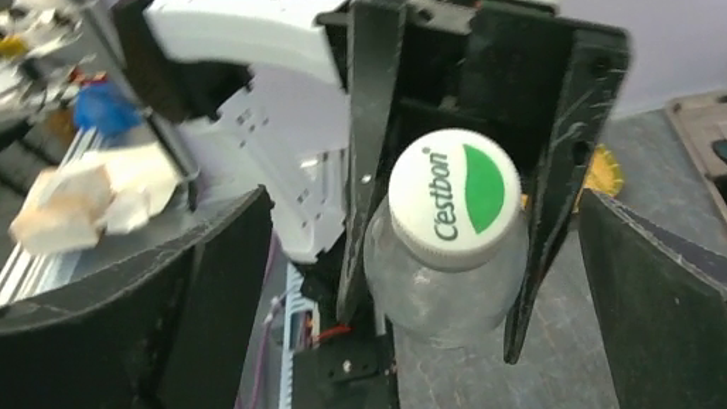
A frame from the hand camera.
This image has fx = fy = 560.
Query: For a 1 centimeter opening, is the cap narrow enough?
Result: Nope.
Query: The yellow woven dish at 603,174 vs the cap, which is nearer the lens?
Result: The cap.
